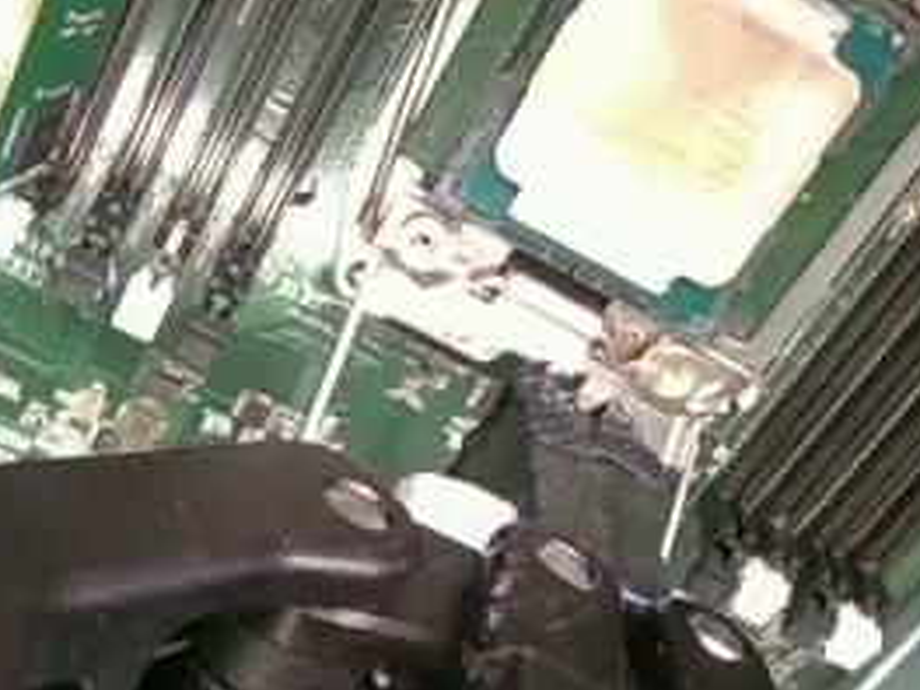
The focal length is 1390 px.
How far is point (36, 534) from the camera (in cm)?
9.0
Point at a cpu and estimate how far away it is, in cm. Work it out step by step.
Pixel: (704, 68)
Opposite edges: (554, 36), (800, 195)
Size in the image = √((800 − 554)² + (195 − 36)²) = 293 px
Real size ≈ 4.4 cm
Distance = focal length × real size ÷ size in the image = 1390 × 4.4 ÷ 293 = 20.9 cm
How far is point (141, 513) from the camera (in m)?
0.10
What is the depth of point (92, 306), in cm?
21.1
